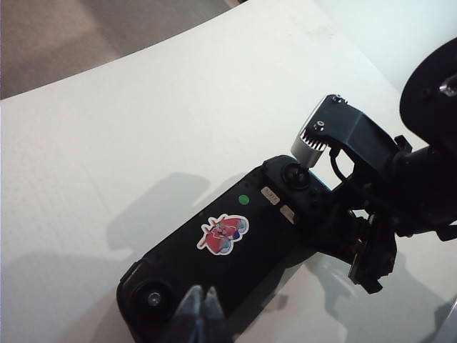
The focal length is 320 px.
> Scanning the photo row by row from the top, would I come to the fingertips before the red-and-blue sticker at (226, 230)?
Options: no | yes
no
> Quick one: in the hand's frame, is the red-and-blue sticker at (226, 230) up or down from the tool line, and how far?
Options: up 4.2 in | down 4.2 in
down 4.2 in
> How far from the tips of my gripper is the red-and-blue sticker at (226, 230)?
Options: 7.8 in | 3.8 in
7.8 in
